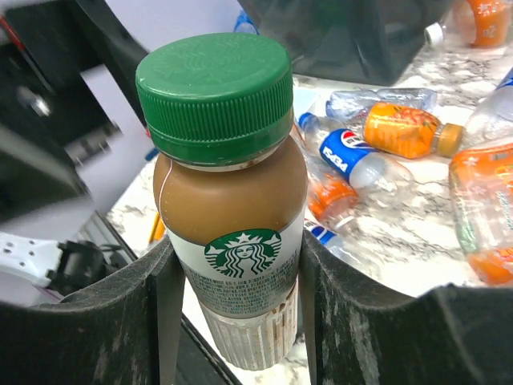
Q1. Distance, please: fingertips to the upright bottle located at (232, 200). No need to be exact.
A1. 69 mm

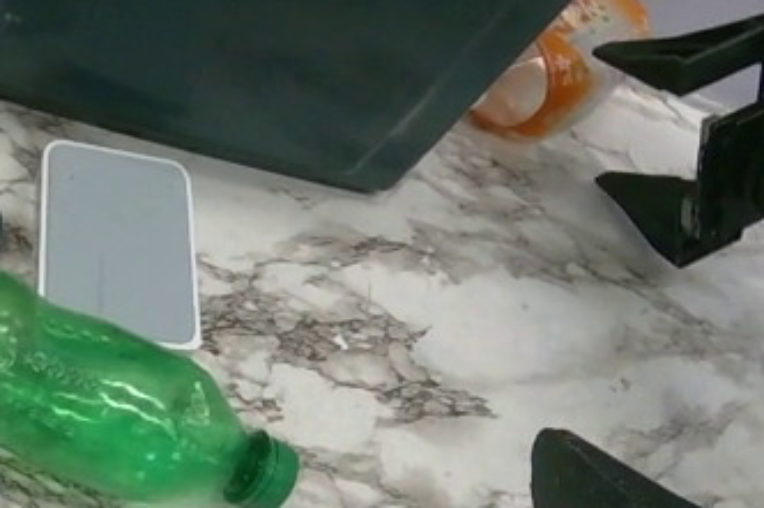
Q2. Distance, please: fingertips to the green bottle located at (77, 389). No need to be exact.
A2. 183 mm

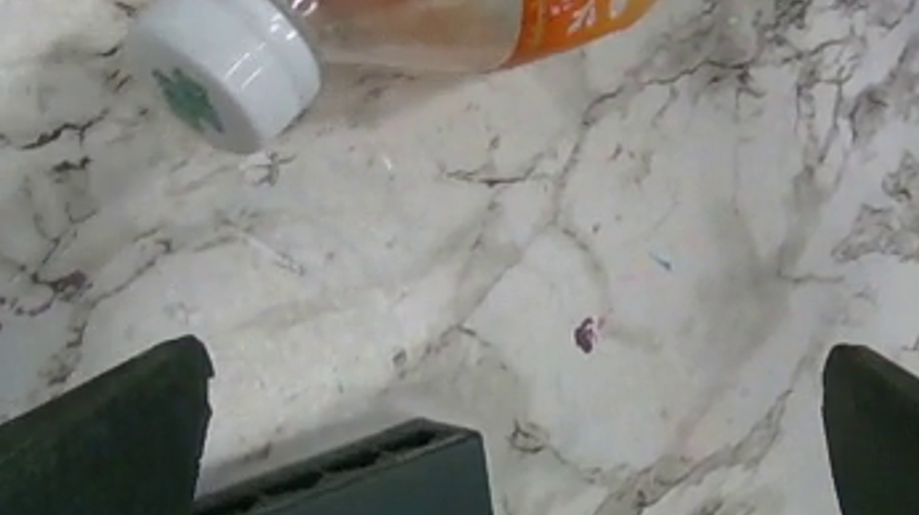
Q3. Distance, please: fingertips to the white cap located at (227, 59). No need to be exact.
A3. 64 mm

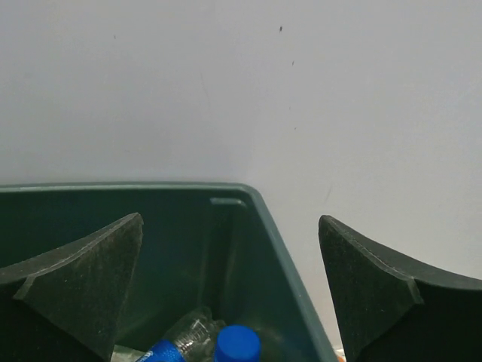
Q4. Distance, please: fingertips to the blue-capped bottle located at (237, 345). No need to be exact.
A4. 109 mm

